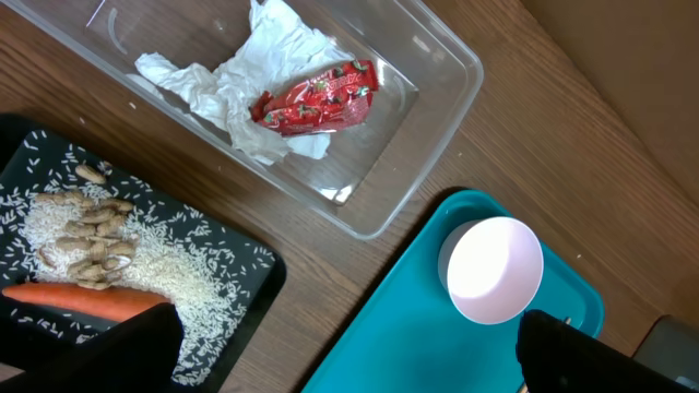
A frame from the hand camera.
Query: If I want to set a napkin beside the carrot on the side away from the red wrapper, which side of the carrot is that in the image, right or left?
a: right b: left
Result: b
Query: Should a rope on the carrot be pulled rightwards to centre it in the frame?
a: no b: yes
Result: b
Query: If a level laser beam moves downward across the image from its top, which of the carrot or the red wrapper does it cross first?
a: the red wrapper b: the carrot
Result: a
